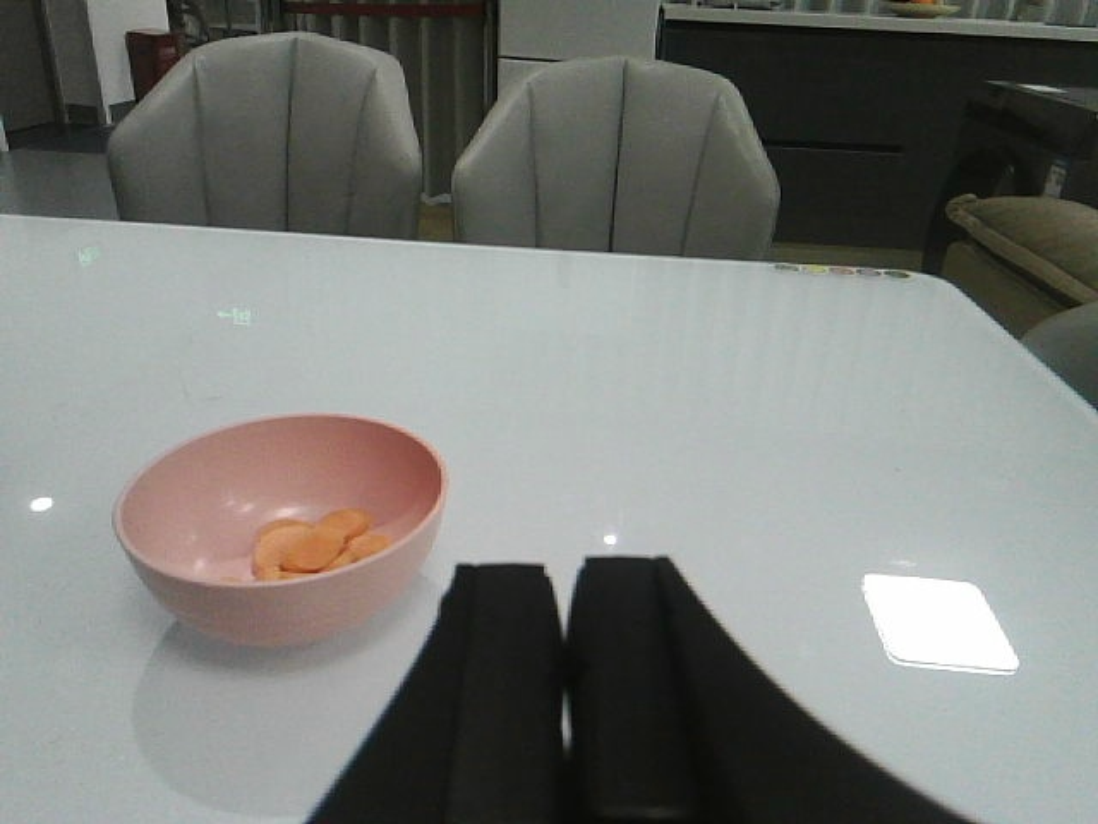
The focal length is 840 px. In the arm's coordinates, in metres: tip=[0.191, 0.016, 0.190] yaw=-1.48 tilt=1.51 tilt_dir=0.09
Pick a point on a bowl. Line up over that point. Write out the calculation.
Bowl: at (193, 510)
Going straight down, the gripper lands: below the picture
Error right in the picture ≈ -0.157 m
Error up in the picture ≈ 0.223 m
Picture right, in the arm's axes = (cos(yaw), sin(yaw)) = (cos(-1.48), sin(-1.48)) = (0.091, -0.996)
Picture up, in the arm's axes = (-sin(yaw), cos(yaw)) = (0.996, 0.091)
Move = error right · picture right + error up · picture up = -0.157 · (0.091, -0.996) + 0.223 · (0.996, 0.091) = (0.208, 0.177) m
Goal = tip + move = (0.191, 0.016) + (0.208, 0.177) = (0.399, 0.193) m
Length of the move = √(0.208² + 0.177²) = 0.273 m
Lined up to begin with (within 0.02 m)? 0.273 ≥ 0.02, so no
